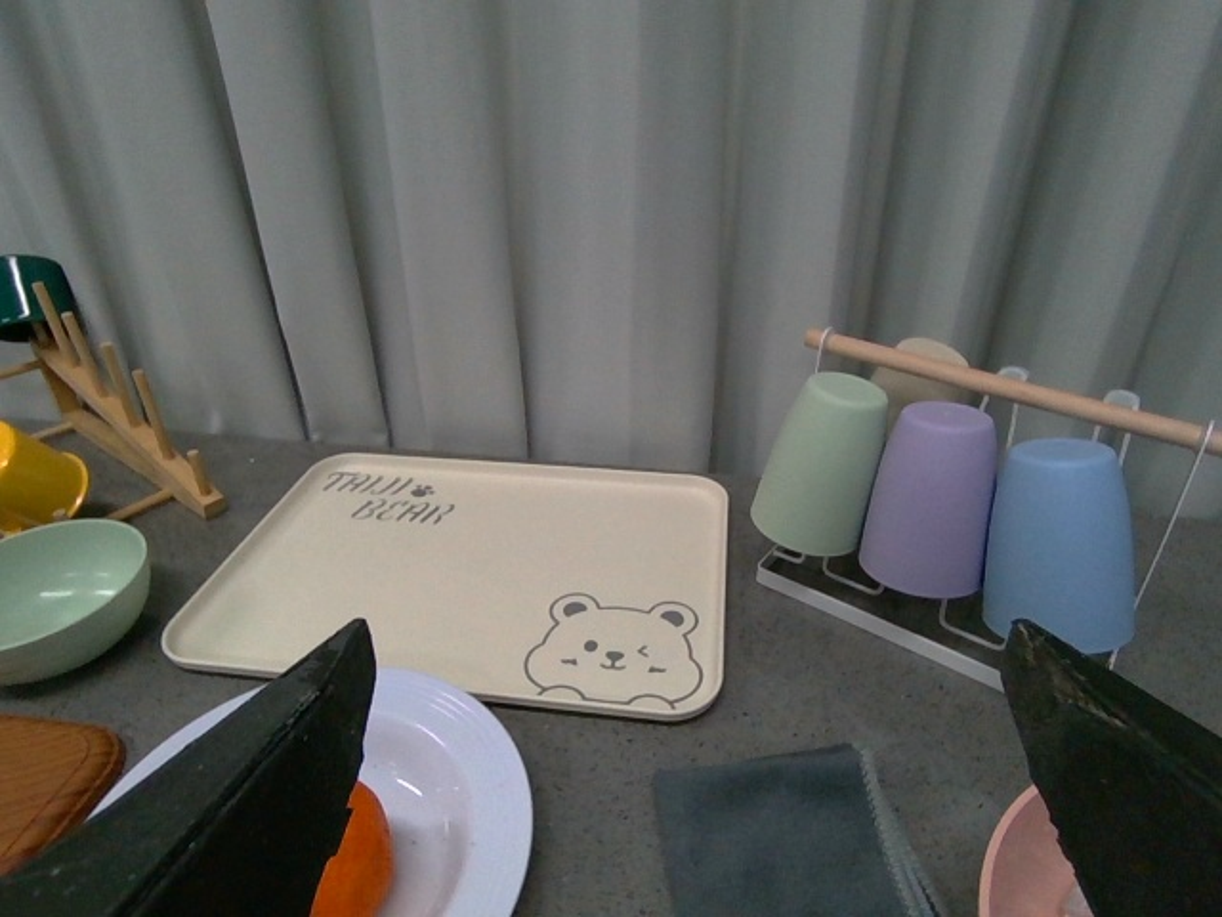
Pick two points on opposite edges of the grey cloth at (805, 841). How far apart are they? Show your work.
Real size: about 12.3 cm
Edge pixels: (665, 862), (900, 828)
Size in pixels = sqrt((900 - 665)^2 + (862 - 828)^2) = 237 px
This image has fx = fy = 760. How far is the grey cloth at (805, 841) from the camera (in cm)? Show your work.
Depth = focal length * real size / size in pixels = 760 * 12.3 / 237 = 39.4 cm
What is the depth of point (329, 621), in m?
0.547
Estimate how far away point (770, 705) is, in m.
0.476
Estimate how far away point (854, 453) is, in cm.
48.1
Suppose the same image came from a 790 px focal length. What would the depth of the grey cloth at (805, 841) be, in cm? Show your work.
Depth = focal length * real size / size in pixels = 790 * 12.3 / 237 = 41.0 cm
